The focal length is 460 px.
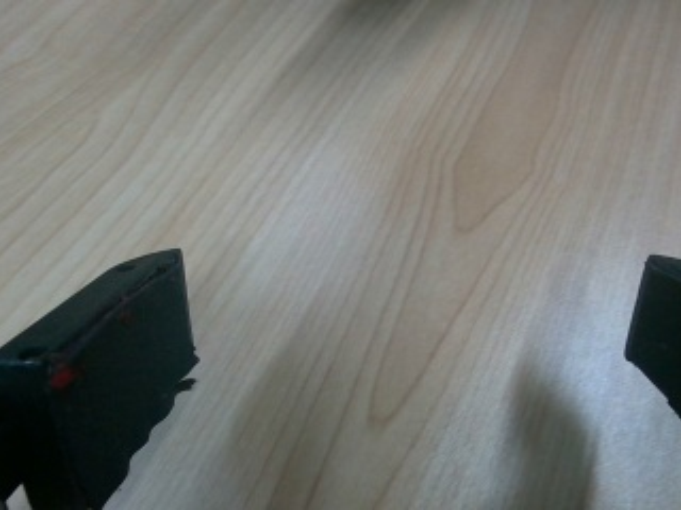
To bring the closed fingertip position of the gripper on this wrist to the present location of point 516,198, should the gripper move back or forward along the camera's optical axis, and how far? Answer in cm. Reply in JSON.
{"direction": "forward", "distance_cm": 2.4}

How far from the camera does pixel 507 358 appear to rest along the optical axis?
4.46 inches

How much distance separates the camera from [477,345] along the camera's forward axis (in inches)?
4.55

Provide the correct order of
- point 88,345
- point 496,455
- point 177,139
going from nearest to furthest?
point 88,345 → point 496,455 → point 177,139

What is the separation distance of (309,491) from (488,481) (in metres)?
0.04

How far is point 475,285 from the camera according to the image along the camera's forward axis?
0.406 ft

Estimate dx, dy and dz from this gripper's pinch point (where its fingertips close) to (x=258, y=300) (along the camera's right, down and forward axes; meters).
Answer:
(-0.038, 0.005, 0.014)

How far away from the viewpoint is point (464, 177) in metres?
0.14

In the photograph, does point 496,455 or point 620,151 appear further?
point 620,151

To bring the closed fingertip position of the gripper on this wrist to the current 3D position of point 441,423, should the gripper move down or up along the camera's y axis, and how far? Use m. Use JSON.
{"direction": "down", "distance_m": 0.032}

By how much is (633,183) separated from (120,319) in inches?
5.64

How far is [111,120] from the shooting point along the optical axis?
0.17m

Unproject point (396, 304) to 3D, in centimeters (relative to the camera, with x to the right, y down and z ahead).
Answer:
(1.5, 1.3, 12.3)

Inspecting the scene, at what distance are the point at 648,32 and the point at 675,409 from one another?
0.524 feet

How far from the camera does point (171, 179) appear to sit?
150 millimetres

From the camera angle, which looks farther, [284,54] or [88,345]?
[284,54]

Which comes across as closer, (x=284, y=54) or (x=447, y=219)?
(x=447, y=219)

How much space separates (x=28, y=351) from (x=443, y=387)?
0.09m

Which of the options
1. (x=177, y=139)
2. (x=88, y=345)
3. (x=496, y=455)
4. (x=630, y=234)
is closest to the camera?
(x=88, y=345)

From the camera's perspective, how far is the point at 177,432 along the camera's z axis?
11.1 centimetres

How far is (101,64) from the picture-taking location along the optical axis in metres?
0.18

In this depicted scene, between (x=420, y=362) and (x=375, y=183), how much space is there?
0.189 ft

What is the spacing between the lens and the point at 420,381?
0.11m

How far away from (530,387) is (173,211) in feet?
0.37

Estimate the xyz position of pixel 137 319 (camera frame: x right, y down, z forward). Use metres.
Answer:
(-0.031, 0.010, 0.073)

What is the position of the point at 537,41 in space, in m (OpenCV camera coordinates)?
(0.076, -0.082, 0.172)

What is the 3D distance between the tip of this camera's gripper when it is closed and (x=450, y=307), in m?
0.02
